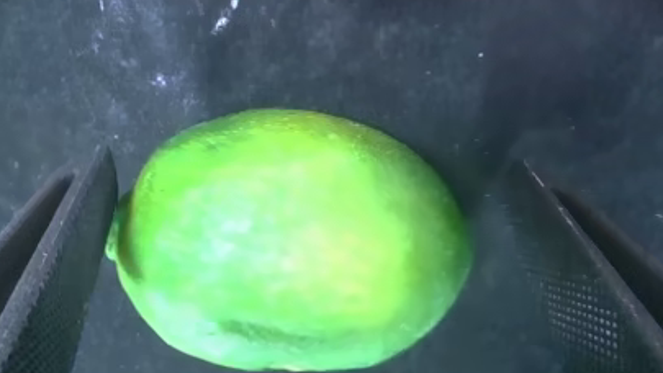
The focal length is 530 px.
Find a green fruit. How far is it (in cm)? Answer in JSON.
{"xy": [290, 244], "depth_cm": 10.6}
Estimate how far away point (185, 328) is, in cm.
11.6
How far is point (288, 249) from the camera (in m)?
0.106
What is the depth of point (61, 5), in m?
0.136
